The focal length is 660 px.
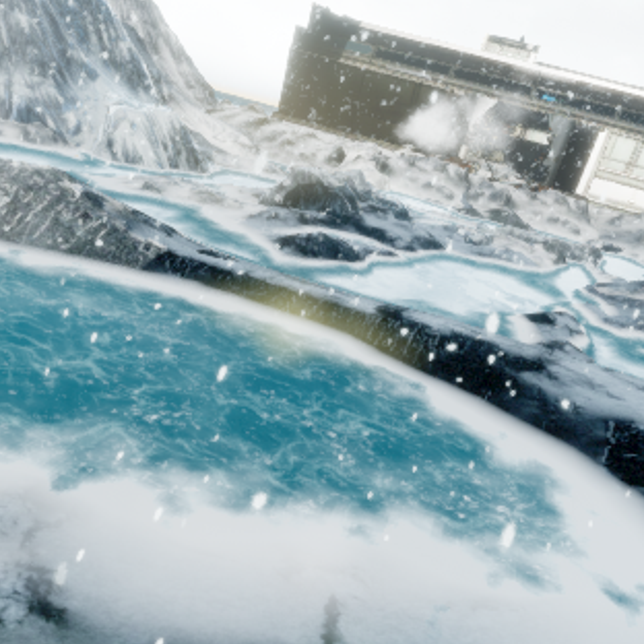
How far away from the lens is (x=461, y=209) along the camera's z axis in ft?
81.8

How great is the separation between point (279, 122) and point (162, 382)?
22.8 metres

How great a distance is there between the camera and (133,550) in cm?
465

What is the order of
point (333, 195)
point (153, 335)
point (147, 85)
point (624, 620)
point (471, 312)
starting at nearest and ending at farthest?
point (624, 620), point (153, 335), point (471, 312), point (333, 195), point (147, 85)

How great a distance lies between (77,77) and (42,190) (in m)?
11.4

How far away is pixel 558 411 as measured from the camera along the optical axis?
28.3 ft

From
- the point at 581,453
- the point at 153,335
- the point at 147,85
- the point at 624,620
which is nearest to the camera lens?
the point at 624,620

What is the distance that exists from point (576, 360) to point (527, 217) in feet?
54.0

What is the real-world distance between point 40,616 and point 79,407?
3227 mm

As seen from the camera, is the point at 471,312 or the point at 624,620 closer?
the point at 624,620

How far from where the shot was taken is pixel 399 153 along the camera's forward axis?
3048cm

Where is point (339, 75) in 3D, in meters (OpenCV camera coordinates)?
(0.71, -10.68, 31.67)

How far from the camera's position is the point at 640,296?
1646cm

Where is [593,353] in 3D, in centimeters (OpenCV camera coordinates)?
(514, 69, 1279)

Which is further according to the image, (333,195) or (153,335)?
(333,195)

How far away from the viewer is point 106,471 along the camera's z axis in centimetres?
569

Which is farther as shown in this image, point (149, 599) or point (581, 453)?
point (581, 453)

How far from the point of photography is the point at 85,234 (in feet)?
35.1

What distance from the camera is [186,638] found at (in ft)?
12.7

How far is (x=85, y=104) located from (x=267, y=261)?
34.5ft

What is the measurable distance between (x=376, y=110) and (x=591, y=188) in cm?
997

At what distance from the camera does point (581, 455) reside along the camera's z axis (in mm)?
7893

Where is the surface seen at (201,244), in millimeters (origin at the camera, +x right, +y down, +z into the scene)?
(-2250, -1344, 12516)
